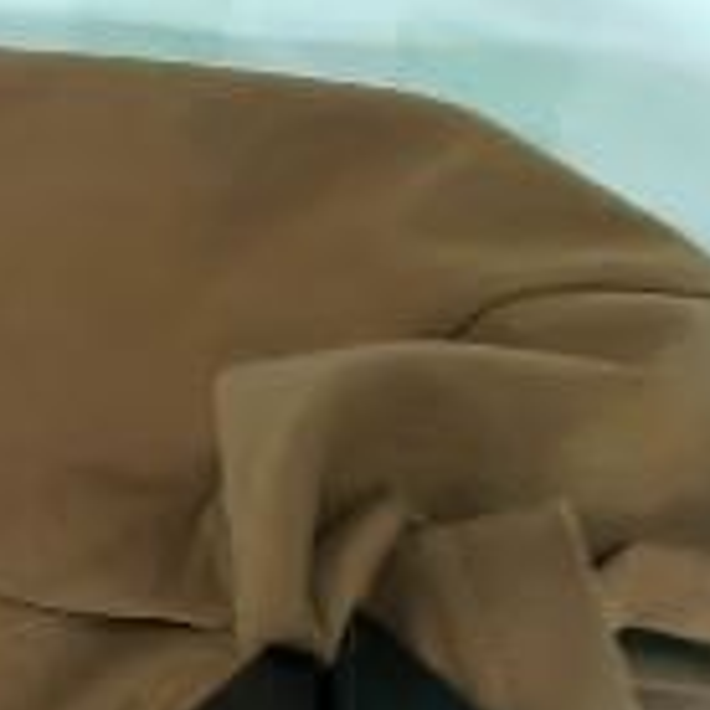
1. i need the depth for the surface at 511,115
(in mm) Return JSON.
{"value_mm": 263}
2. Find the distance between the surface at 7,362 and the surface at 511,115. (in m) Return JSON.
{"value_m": 0.123}
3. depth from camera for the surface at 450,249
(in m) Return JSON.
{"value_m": 0.239}
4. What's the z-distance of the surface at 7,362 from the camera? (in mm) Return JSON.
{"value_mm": 255}
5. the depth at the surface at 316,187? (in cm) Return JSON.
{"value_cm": 24.5}
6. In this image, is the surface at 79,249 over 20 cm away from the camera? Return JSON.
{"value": true}
